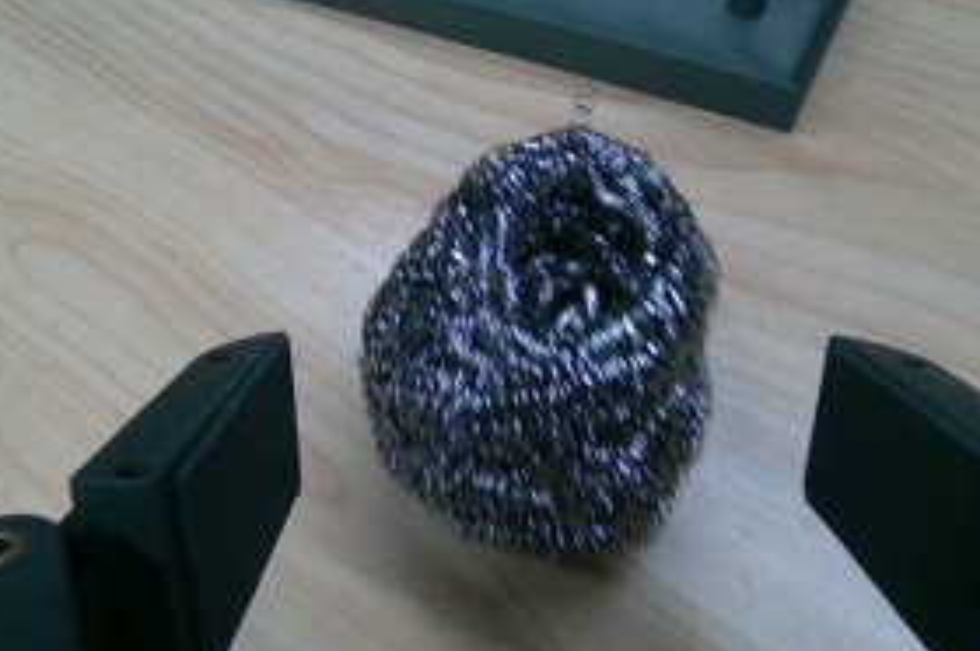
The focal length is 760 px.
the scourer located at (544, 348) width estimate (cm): 5.3
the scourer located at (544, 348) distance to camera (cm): 10.2
